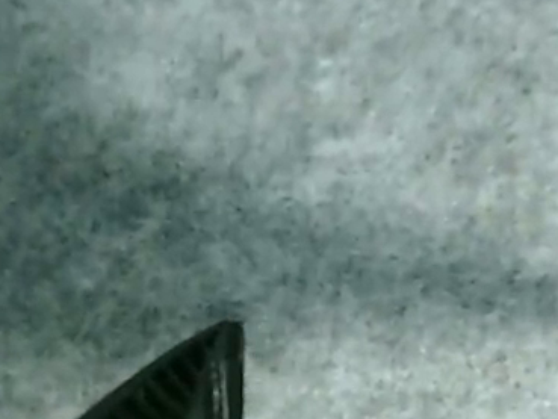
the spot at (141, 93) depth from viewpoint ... 0.13 m
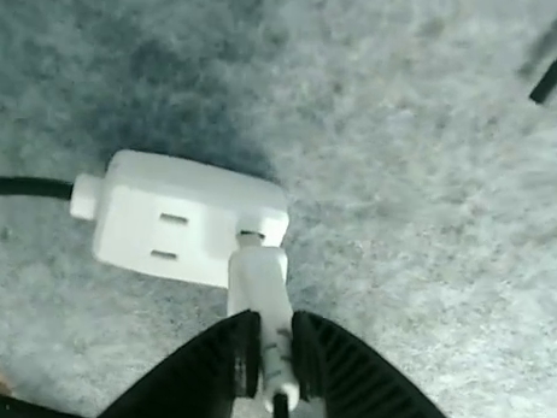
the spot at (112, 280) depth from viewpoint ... 0.18 m
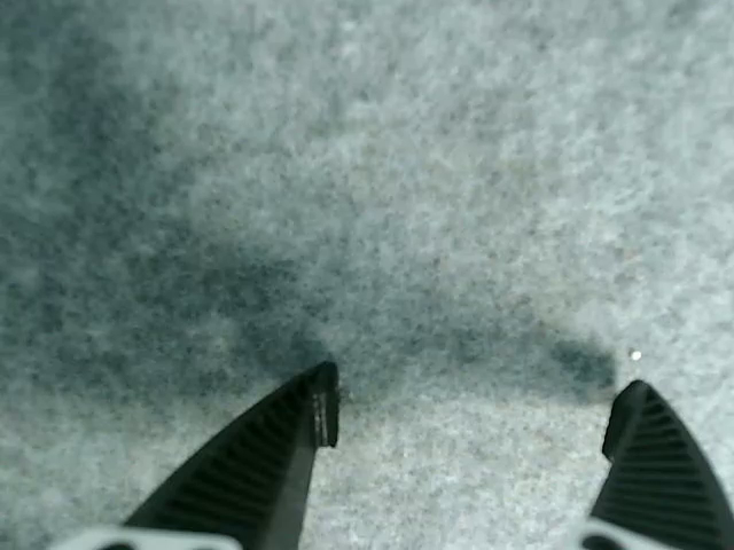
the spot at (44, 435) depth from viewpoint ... 0.12 m
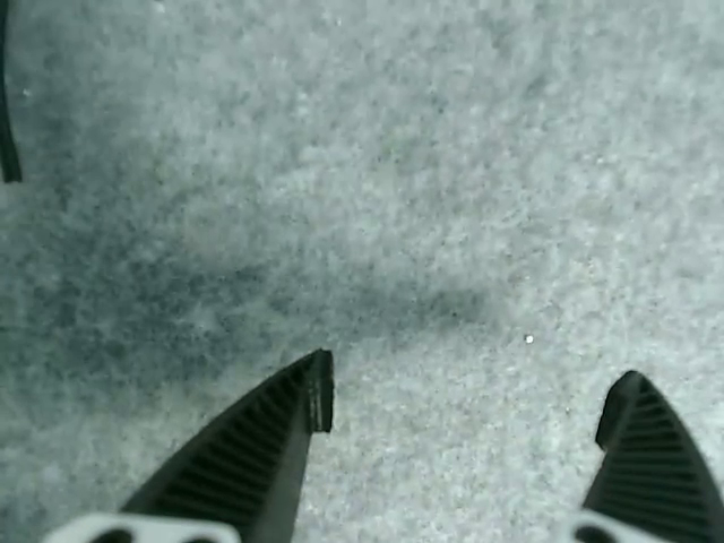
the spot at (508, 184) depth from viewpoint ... 0.14 m
